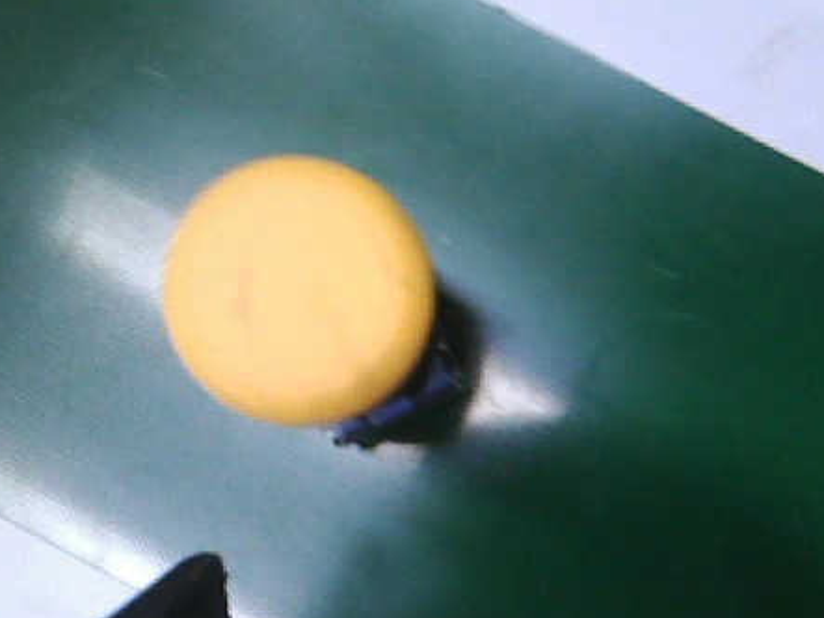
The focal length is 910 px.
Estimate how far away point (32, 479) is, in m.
0.19
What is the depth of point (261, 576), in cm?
19.4
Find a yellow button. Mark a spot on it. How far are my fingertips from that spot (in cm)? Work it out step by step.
Where the fingertips would meet: at (553, 616), depth ≈ 11.7 cm
Yellow button: at (298, 276), depth ≈ 12.1 cm
Ahead = object depth − fingertip depth = 12.1 − 11.7 = 0.4 cm
Right of the fingertips ≈ -3.4 cm
Down from the fingertips ≈ -4.4 cm
Distance = √(ahead² + right² + down²) = √(0.4² + (-3.4)² + (-4.4)²) = 5.6 cm
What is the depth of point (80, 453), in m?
0.20
